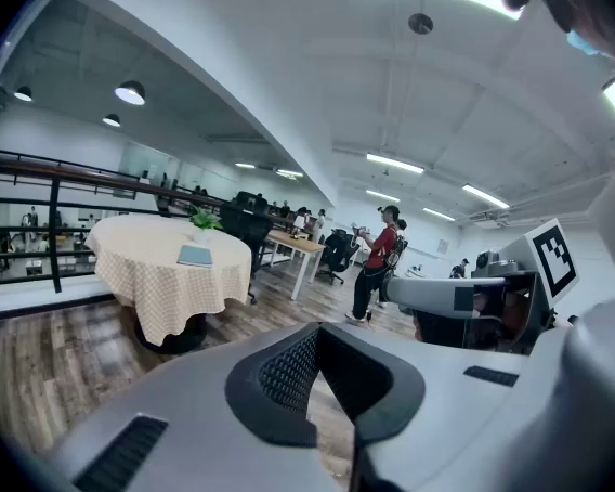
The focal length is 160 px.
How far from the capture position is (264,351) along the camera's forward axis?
0.07m

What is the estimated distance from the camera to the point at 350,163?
4676mm

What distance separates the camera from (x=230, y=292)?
2.755ft

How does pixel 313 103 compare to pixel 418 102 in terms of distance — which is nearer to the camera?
pixel 418 102

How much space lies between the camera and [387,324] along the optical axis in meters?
2.21

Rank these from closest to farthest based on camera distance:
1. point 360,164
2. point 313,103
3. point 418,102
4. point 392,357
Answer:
point 392,357
point 418,102
point 313,103
point 360,164

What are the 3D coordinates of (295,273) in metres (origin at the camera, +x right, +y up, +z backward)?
(-0.258, -0.570, -3.344)

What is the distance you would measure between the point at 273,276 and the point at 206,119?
4.79 m

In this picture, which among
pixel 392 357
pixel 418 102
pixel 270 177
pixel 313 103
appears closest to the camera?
pixel 392 357

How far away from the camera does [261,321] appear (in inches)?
61.22

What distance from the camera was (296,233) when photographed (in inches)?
103.70

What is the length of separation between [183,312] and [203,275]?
0.605 feet

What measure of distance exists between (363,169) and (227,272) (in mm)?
5294

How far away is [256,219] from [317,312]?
4.645ft

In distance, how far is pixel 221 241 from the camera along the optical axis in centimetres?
110.0

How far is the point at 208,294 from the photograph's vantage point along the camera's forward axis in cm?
66.9

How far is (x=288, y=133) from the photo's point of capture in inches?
94.55

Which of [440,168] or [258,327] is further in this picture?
[440,168]

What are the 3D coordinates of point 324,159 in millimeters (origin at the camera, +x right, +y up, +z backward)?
(432, 2336, -4089)

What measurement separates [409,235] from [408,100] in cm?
440.7

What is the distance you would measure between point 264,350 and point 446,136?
4100 millimetres

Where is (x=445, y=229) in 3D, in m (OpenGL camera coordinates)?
(4.974, 0.584, -4.759)

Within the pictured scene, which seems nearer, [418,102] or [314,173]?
[418,102]
